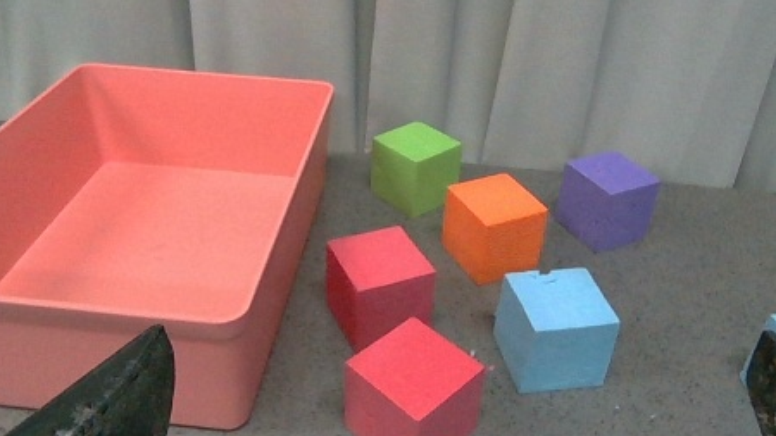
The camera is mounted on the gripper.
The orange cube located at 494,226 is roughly 3 inches across.
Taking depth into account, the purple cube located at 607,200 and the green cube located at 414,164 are 7 inches apart.
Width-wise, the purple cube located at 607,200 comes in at 3 inches.
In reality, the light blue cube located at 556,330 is 3 inches wide.
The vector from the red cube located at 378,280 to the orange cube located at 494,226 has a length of 5 inches.
